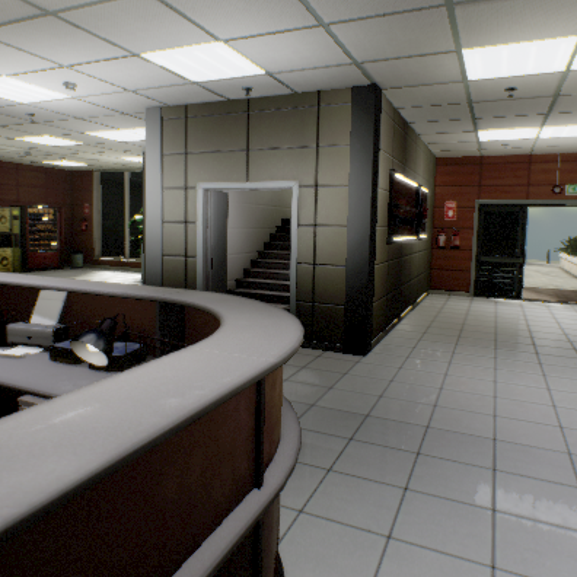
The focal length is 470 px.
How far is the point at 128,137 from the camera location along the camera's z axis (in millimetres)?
9275

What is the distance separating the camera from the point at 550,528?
261 cm

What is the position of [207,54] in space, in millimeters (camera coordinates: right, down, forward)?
(-807, -2343, 4556)

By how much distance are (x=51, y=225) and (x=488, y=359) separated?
13.5 m

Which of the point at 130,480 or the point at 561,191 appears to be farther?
the point at 561,191

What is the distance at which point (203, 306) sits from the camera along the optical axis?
2335mm

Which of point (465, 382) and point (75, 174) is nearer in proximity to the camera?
point (465, 382)

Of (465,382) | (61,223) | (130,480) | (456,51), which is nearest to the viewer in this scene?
(130,480)

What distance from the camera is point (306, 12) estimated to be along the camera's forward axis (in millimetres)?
3590

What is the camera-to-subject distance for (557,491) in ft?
9.74

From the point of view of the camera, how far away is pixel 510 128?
769 cm

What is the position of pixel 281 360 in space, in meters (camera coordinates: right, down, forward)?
(-0.02, 0.22, 1.47)

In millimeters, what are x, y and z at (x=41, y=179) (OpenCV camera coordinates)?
(-7938, -3513, 14824)

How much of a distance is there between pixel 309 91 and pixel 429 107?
1.82 metres

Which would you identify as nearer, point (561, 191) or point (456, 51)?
point (456, 51)

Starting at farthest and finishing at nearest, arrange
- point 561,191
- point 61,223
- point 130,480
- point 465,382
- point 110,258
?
1. point 110,258
2. point 61,223
3. point 561,191
4. point 465,382
5. point 130,480

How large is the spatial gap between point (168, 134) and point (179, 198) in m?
0.95

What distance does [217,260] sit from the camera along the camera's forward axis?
701 centimetres

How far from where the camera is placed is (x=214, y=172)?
646 centimetres

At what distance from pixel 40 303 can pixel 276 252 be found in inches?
266

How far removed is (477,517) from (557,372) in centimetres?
341

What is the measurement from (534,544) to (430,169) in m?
9.03

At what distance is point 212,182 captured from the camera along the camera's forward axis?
6.44 metres
